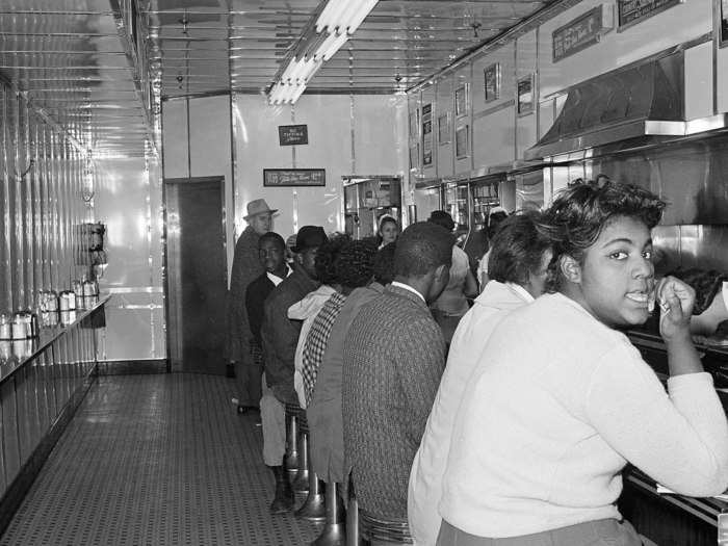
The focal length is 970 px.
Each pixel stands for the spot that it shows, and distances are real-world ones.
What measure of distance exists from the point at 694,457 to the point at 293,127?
1076cm

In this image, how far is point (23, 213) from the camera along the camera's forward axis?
7.70 metres

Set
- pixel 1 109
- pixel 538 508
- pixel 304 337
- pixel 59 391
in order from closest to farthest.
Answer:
pixel 538 508 → pixel 304 337 → pixel 1 109 → pixel 59 391

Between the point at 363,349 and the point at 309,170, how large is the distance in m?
9.19

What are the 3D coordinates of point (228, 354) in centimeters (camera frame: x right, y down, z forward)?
(-122, 73, 873)

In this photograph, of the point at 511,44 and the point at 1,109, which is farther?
the point at 511,44

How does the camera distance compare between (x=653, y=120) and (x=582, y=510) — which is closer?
(x=582, y=510)

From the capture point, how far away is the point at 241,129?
39.4ft

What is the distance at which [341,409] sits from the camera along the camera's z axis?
12.2ft

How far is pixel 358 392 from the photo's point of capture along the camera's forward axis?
3.06 meters

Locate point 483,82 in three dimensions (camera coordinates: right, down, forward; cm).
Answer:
(116, -185, 945)

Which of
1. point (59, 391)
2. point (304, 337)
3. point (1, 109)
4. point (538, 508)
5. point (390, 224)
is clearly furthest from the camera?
point (390, 224)

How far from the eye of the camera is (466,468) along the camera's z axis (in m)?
1.77

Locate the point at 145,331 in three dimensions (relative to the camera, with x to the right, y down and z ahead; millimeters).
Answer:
(-2816, 749, 12469)

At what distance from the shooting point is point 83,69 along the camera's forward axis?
6.13m

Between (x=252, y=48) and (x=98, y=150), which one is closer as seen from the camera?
(x=252, y=48)

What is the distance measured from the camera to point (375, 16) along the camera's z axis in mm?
7883

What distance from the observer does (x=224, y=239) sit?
12086mm

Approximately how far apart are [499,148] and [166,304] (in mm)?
5394

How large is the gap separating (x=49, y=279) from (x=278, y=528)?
4292mm

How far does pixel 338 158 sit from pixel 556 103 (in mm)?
4976

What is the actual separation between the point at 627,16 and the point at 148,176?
7.63 m

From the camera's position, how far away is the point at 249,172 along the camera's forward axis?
11992 mm
